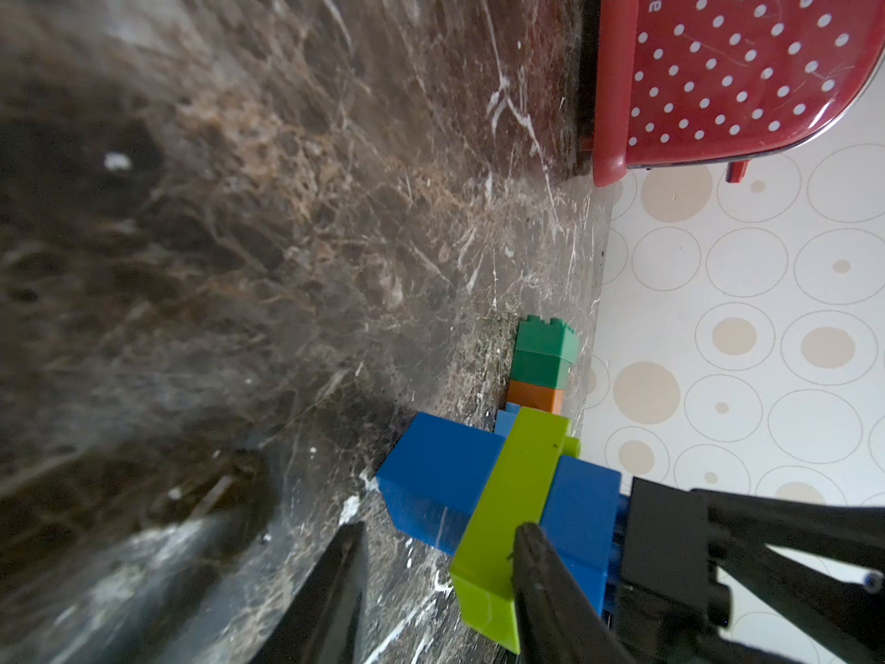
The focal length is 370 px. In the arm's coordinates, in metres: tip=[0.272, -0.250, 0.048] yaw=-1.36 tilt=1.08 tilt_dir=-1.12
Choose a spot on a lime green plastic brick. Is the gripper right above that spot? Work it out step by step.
Lime green plastic brick: at (514, 496)
Spot straight below the gripper: (327, 493)
Offset right in the picture: about 0.030 m
Offset up in the picture: about -0.003 m
Picture right, in the arm's axes = (cos(yaw), sin(yaw)) = (cos(-1.36), sin(-1.36)) = (0.209, -0.978)
Picture up, in the arm's axes = (-sin(yaw), cos(yaw)) = (0.978, 0.209)
Move = offset right * picture right + offset up * picture up = 0.030 * (0.209, -0.978) + (-0.003) * (0.978, 0.209) = (0.003, -0.030) m
Target = tip + move = (0.272, -0.250) + (0.003, -0.030) = (0.275, -0.280) m
Length of the move = sqrt(0.003^2 + (-0.030)^2) = 0.030 m
Lined up (within 0.02 m)? 0.030 >= 0.02, so no
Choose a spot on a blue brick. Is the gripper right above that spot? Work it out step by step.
Blue brick: at (437, 468)
Spot straight below the gripper: (327, 493)
Offset right in the picture: about 0.032 m
Offset up in the picture: about -0.005 m, after correcting for the viewing angle (in raw pixels, the point is above the landing spot)
Picture right, in the arm's axes = (cos(yaw), sin(yaw)) = (cos(-1.36), sin(-1.36)) = (0.209, -0.978)
Picture up, in the arm's axes = (-sin(yaw), cos(yaw)) = (0.978, 0.209)
Move = offset right * picture right + offset up * picture up = 0.032 * (0.209, -0.978) + (-0.005) * (0.978, 0.209) = (0.002, -0.032) m
Target = tip + move = (0.272, -0.250) + (0.002, -0.032) = (0.274, -0.282) m
Length of the move = sqrt(0.002^2 + (-0.032)^2) = 0.032 m
Lined up (within 0.02 m)? 0.032 >= 0.02, so no
